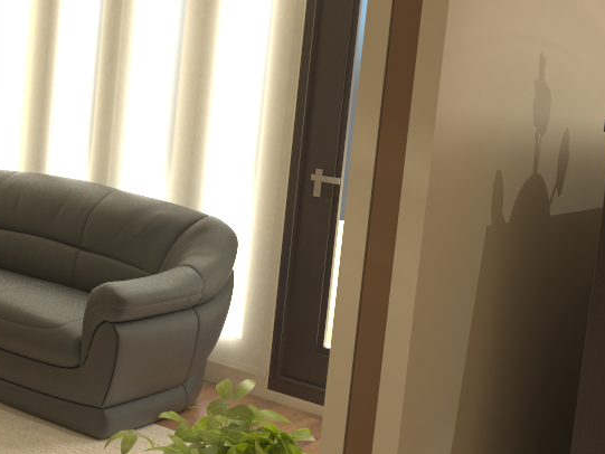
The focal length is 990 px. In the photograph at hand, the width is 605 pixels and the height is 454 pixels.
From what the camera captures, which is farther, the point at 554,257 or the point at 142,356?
the point at 142,356

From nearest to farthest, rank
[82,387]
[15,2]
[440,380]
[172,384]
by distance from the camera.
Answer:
[440,380]
[82,387]
[172,384]
[15,2]

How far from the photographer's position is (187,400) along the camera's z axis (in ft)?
14.7

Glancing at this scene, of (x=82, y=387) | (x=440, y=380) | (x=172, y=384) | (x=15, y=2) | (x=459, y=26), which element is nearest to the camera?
(x=459, y=26)

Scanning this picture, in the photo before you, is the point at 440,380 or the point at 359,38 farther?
the point at 359,38

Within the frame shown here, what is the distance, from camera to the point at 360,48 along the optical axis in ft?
14.9

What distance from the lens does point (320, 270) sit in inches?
184

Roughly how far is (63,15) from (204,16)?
987 mm

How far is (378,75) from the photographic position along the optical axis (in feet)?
4.08

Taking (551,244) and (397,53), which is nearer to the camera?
(397,53)

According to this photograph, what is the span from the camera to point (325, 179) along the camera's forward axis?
459 centimetres

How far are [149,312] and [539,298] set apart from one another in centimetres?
264

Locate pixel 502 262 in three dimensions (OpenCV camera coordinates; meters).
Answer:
(0.29, 0.05, 1.48)

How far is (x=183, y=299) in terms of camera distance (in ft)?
14.0

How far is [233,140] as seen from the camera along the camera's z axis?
4848 mm

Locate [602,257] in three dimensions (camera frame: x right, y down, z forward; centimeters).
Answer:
(40, 4, 136)

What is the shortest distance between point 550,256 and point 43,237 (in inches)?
147

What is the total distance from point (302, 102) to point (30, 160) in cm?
184

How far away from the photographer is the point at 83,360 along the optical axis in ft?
13.3

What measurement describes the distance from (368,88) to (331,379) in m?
0.38

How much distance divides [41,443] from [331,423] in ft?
9.55

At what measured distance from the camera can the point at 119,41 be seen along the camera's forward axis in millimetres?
5197

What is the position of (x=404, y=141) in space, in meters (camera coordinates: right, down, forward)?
(0.13, -0.11, 1.23)
